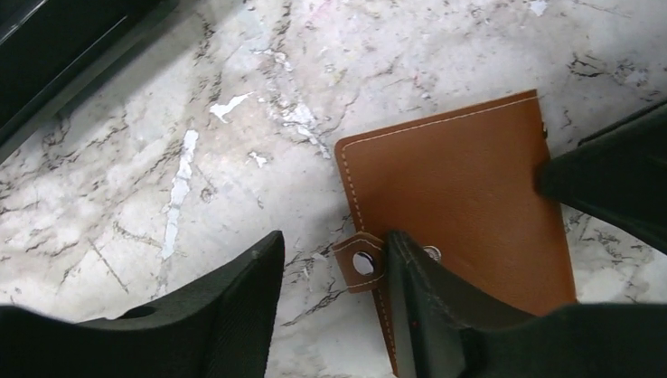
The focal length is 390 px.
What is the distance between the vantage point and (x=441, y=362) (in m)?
0.06

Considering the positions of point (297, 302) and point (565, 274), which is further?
point (297, 302)

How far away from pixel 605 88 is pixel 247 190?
15.2cm

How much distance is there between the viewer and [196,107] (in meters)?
0.17

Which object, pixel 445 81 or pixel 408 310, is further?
pixel 445 81

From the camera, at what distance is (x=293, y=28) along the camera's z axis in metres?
0.16

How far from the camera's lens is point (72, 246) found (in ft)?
0.65

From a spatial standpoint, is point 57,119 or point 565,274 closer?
point 565,274

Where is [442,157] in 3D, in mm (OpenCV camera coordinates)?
(41, -12, 146)

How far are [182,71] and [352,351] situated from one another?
14.7 centimetres

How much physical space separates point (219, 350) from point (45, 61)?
126 millimetres

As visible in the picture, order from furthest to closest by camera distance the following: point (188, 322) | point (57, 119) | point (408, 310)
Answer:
point (57, 119), point (408, 310), point (188, 322)

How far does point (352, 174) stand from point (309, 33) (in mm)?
60

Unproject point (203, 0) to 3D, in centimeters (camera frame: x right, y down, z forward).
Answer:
(-5.3, -7.8, 16.4)

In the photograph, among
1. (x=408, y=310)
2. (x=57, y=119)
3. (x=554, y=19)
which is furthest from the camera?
(x=57, y=119)

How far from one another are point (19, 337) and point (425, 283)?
2.92 inches

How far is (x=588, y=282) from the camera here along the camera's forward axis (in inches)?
6.26

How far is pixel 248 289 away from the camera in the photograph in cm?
9.8

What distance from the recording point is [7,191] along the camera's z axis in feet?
0.65

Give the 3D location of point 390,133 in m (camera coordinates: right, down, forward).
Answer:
(0.022, -0.021, 0.146)

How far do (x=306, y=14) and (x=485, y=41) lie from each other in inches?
2.81

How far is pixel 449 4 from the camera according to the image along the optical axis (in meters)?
0.15

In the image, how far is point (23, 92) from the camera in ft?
0.48
